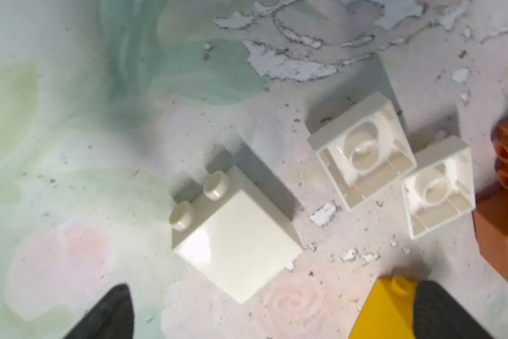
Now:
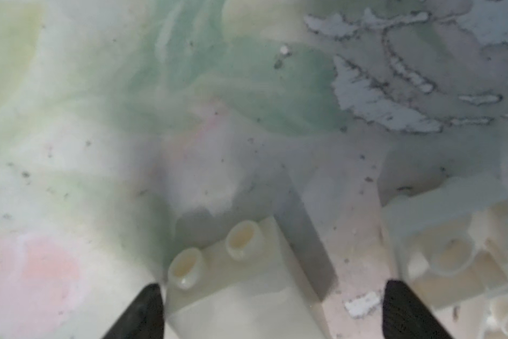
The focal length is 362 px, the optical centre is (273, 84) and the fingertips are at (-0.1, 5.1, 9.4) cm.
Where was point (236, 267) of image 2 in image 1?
[214, 205]
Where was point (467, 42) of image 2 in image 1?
[335, 5]
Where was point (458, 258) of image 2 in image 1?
[372, 159]
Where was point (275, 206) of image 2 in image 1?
[234, 157]
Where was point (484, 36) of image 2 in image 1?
out of view
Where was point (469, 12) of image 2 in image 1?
out of view
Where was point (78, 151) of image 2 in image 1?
[84, 154]
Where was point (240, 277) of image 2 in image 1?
[218, 209]
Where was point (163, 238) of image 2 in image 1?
[161, 201]
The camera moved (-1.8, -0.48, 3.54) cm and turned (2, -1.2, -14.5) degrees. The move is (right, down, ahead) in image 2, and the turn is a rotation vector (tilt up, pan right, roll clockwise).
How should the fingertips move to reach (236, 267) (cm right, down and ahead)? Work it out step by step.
In image 1: (214, 205)
Lens distortion: small
With the camera's turn undone = (214, 205) rotated by (-2, 1.2, 14.5) degrees = (191, 201)
Disparity in y = 201 - 267 = -66 px
Pixels from centre = 201 - 84 = 117 px
Depth = (focal length · move down - pixels from centre · move ahead) / disparity = (362 · (-0.48) - 117 · 3.54) / (-66) = (-173.76 - 414.18) / (-66) = -587.94 / (-66) = 8.9 cm
Right of the camera ≈ -0.9 cm
Down from the camera ≈ 4.2 cm
Offset = (right, down, depth) - fingertips = (-0.9, 4.2, 8.9) - (-0.1, 5.1, 9.4) = (-0.8, -0.9, -0.5) cm
Between the fingers? maybe
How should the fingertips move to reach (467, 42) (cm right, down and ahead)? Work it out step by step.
In image 1: (335, 5)
Lens distortion: small
With the camera's turn undone = (335, 5) rotated by (-2, 1.2, 14.5) degrees = (359, 37)
Disparity in x = 359 - 467 = -108 px
Pixels from centre = 359 - 273 = 86 px
Depth = (focal length · move right - pixels from centre · move ahead) / disparity = (362 · (-1.8) - 86 · 3.54) / (-108) = (-651.6 - 304.44) / (-108) = -956.04 / (-108) = 8.9 cm
Right of the camera = (x - centre x) · depth / focal length = (467 - 273) · 8.9 / 362 = 4.8 cm
Down from the camera = (y - centre y) · depth / focal length = (42 - 84) · 8.9 / 362 = -1.0 cm
Offset = (right, down, depth) - fingertips = (4.8, -1.0, 8.9) - (-0.1, 5.1, 9.4) = (4.9, -6.1, -0.5) cm
Between the fingers? no
